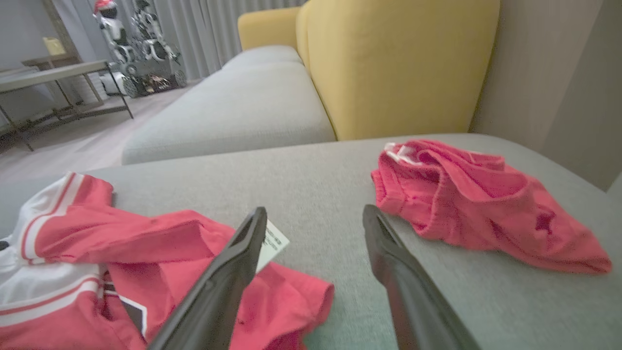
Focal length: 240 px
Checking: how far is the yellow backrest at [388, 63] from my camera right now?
Depth: 46.5 cm.
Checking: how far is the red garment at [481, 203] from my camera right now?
Depth: 15.9 cm.
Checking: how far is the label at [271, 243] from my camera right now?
Depth: 16.9 cm.
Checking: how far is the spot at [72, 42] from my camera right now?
Depth: 238.9 cm.
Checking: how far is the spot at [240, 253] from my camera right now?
Depth: 8.0 cm.
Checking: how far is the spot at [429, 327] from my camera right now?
Depth: 6.0 cm.
